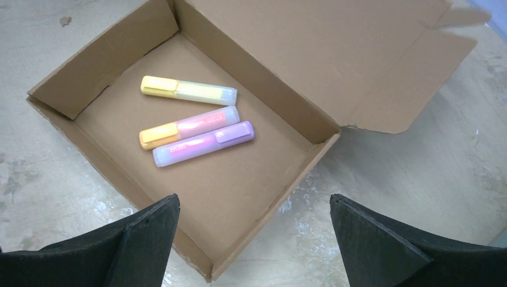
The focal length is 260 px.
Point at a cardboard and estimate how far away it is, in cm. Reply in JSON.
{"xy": [332, 65], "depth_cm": 29.4}
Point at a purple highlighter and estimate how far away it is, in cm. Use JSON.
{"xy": [237, 134], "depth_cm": 30.1}
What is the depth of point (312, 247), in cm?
29.0
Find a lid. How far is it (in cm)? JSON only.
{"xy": [360, 53], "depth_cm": 29.9}
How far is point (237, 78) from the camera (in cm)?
33.5
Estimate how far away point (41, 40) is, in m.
0.339
